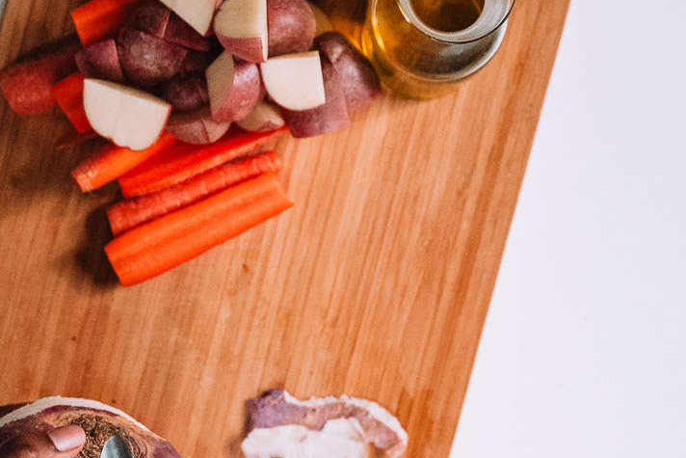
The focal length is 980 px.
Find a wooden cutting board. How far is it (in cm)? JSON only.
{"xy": [230, 318], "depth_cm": 53.5}
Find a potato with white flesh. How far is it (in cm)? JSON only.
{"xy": [123, 113], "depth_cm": 49.6}
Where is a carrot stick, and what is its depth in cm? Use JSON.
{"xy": [196, 229], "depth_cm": 51.8}
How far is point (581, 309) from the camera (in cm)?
56.7
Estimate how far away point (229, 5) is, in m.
0.486
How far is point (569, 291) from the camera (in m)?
0.566
